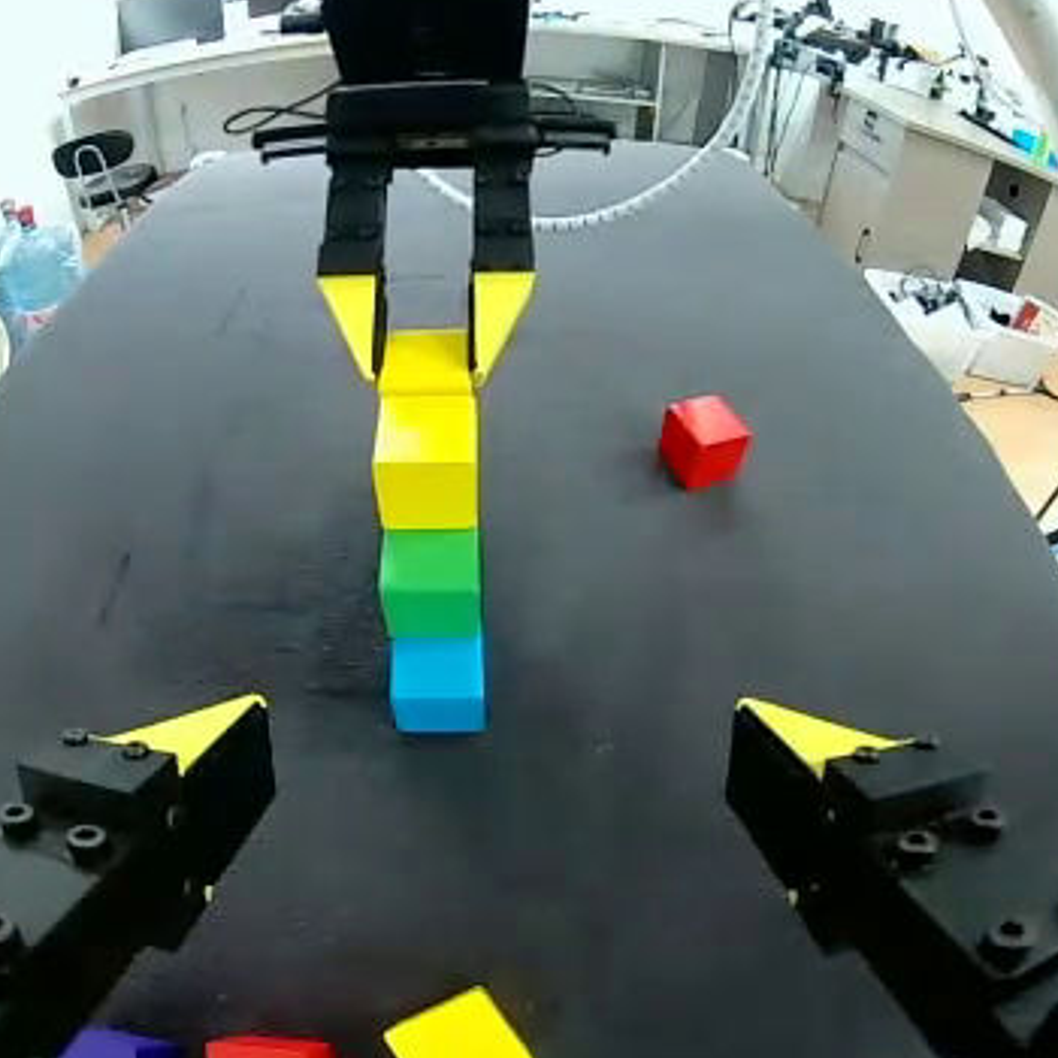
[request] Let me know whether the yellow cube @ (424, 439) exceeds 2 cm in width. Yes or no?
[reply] Yes.
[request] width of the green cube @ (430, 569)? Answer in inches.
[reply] 1.2 in.
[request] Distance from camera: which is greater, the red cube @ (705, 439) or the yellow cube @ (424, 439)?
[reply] The red cube.
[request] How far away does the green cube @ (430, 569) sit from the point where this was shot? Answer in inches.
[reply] 7.7 in.
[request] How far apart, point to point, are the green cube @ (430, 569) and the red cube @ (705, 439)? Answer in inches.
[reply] 5.9 in.
